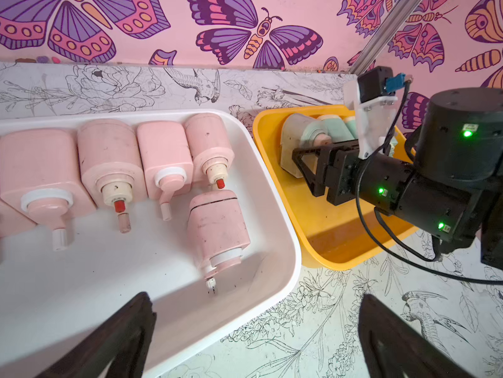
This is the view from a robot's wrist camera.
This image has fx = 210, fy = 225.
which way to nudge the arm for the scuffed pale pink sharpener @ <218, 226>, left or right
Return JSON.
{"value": "left"}

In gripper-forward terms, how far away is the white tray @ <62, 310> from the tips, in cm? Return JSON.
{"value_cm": 7.1}

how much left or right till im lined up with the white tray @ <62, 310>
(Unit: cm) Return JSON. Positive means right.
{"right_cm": -19.1}

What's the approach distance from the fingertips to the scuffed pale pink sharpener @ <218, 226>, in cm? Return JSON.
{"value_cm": 11.6}

